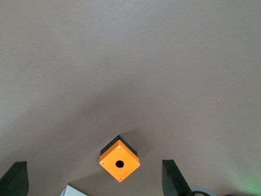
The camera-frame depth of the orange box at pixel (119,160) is 59.9 centimetres.
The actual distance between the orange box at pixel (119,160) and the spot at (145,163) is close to 9.9 centimetres.
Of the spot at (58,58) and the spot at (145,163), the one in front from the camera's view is the spot at (58,58).
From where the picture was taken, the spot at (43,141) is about 62.5 centimetres away.
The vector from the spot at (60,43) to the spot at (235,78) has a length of 46.2 centimetres.
